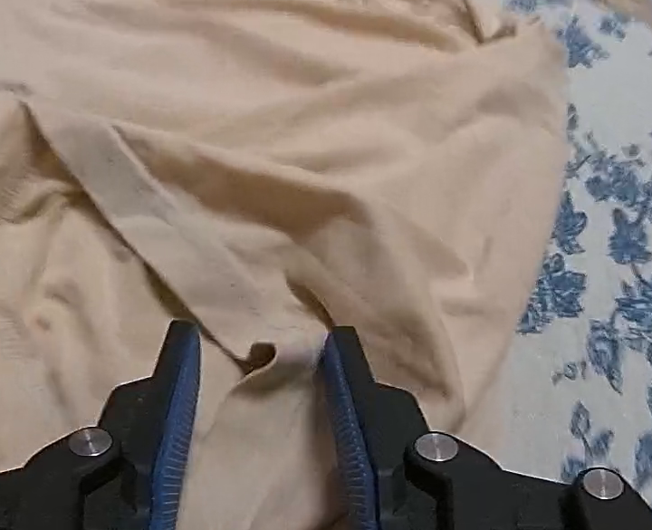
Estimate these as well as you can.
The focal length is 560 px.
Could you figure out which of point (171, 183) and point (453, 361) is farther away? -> Point (171, 183).
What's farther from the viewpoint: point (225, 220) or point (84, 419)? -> Point (225, 220) is more distant.
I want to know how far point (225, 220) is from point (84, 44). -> I get 0.114 m.
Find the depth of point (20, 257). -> Looks like 0.141 m.
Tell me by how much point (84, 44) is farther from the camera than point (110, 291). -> Point (84, 44) sits 0.058 m further back.
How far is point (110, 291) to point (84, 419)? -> Best guess: 0.036 m.
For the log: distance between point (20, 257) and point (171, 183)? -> Around 0.049 m, point to point.
